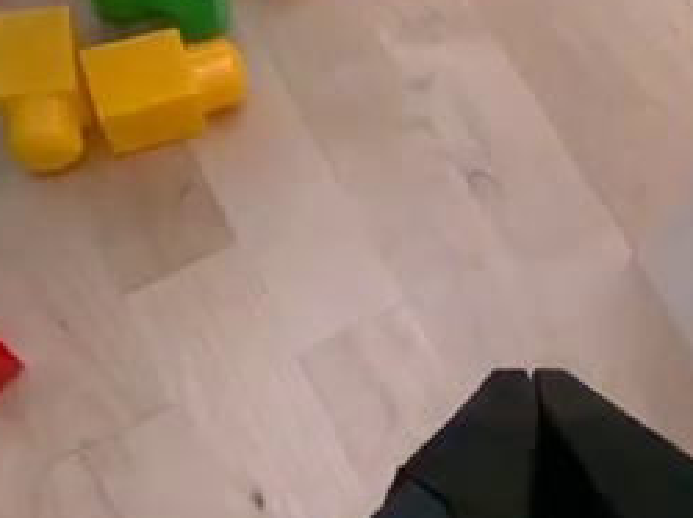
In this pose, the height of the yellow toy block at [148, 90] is 1.2 inches.
